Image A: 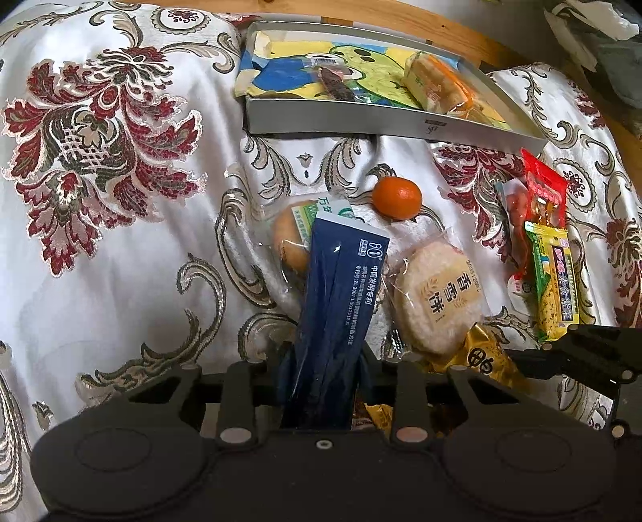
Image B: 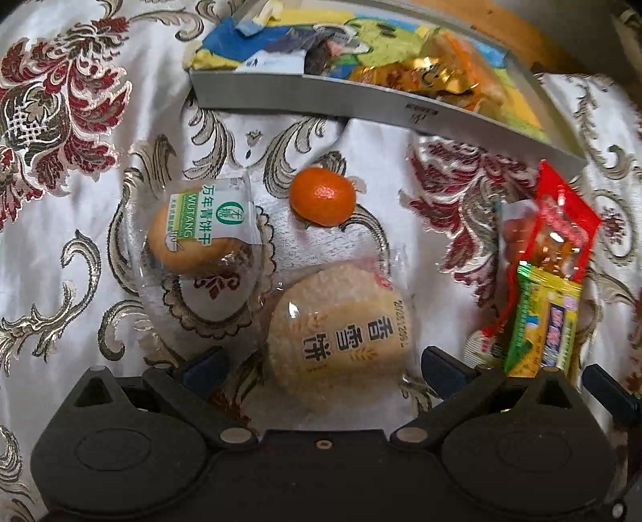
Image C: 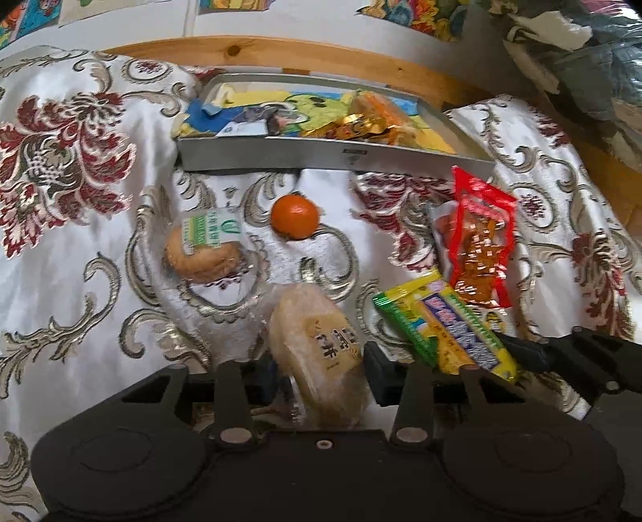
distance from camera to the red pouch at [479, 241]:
240mm.
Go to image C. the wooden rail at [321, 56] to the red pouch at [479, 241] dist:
389mm.
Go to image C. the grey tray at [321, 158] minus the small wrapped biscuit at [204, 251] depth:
95mm.
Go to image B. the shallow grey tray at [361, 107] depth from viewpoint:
186mm.
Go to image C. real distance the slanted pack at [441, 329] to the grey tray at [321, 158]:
188mm.
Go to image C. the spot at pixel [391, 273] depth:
235mm.
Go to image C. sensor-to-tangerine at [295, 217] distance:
209mm.
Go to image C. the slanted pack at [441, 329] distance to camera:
184mm.
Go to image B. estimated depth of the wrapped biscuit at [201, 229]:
135mm.
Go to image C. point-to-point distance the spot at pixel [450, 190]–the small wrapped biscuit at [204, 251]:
253mm.
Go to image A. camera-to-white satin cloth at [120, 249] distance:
134mm.
